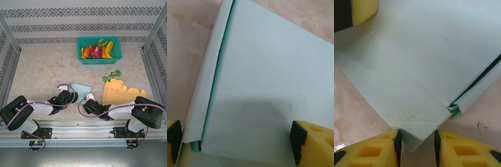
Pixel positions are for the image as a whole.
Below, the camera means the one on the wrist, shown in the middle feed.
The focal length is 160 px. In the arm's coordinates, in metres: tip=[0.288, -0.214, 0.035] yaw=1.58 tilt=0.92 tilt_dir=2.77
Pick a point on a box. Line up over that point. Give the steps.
Box: pixel (277, 78)
Spot straight below the gripper: (235, 129)
Error right in the picture ≈ 0.021 m
Error up in the picture ≈ 0.031 m
Picture right, in the arm's axes = (cos(yaw), sin(yaw)) = (cos(1.58), sin(1.58)) = (-0.009, 1.000)
Picture up, in the arm's axes = (-sin(yaw), cos(yaw)) = (-1.000, -0.009)
Move = error right × picture right + error up × picture up = 0.021 × (-0.009, 1.000) + 0.031 × (-1.000, -0.009) = (-0.031, 0.021) m
New position = tip + move = (0.288, -0.214) + (-0.031, 0.021) = (0.257, -0.193) m
Distance to move = √((-0.031)² + 0.021²) = 0.037 m
Already lined up (within 0.02 m)? 0.037 ≥ 0.02, so no
